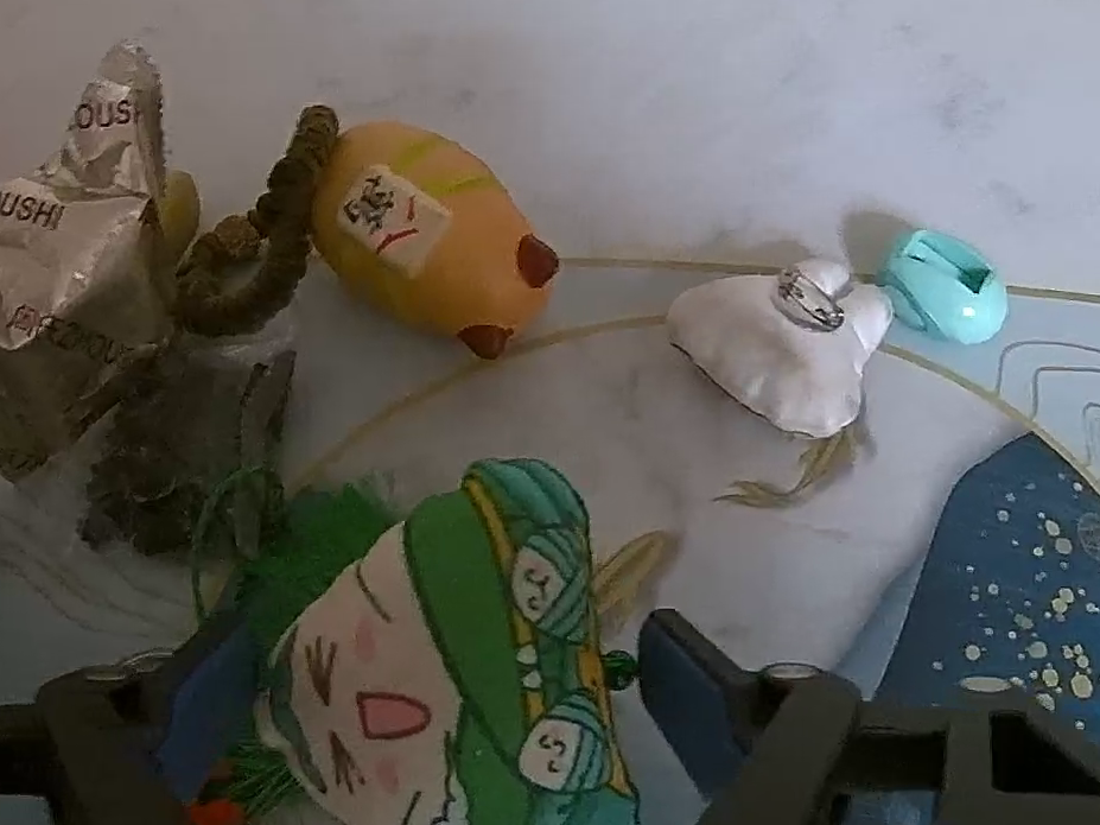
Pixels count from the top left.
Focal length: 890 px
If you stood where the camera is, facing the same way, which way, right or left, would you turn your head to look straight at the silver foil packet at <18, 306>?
left
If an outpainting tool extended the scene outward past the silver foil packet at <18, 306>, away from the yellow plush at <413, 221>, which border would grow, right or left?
left
